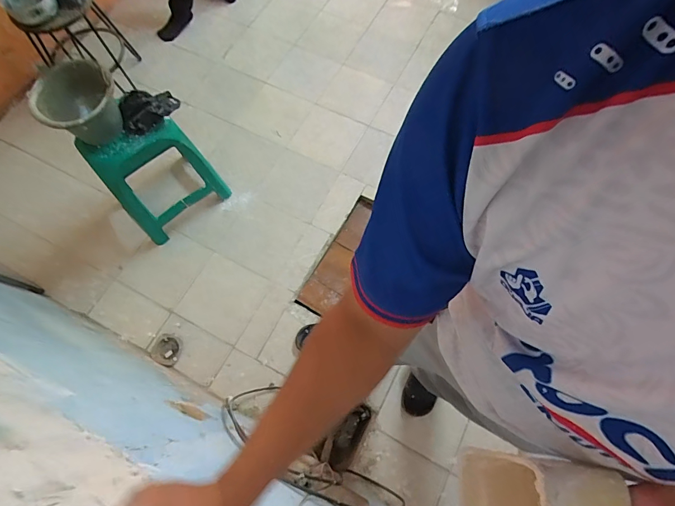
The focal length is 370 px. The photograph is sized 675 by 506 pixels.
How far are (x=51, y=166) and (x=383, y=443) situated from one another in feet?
6.818

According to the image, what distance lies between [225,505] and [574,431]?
33.1cm

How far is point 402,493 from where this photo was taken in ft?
4.175

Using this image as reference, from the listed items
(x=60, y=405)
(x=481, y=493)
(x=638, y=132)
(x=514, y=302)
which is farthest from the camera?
(x=60, y=405)

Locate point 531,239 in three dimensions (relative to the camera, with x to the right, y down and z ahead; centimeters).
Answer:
(11.4, -0.8, 21.8)

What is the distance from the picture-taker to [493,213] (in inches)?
8.79

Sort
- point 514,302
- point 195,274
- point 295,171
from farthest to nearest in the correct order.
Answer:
point 295,171 > point 195,274 > point 514,302

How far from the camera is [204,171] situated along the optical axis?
1.585 m

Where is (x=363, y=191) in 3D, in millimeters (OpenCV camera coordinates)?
(122, -288, 1745)

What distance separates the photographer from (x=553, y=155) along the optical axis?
0.194m

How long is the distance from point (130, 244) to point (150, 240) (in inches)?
9.01

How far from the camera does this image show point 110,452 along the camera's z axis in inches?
23.19

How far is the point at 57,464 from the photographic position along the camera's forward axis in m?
0.487

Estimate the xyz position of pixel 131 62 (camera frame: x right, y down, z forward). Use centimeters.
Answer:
(-118.6, -109.7, 213.0)

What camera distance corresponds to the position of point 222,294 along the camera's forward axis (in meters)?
1.581

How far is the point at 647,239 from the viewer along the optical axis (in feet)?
0.589

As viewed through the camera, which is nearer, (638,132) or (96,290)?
(638,132)

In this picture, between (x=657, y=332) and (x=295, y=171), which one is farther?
(x=295, y=171)

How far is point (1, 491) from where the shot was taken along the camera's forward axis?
386 mm

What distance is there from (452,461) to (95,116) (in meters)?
1.659

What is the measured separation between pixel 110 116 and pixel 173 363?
92.8 centimetres

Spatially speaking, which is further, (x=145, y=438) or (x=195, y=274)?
(x=195, y=274)

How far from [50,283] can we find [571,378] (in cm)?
198.8
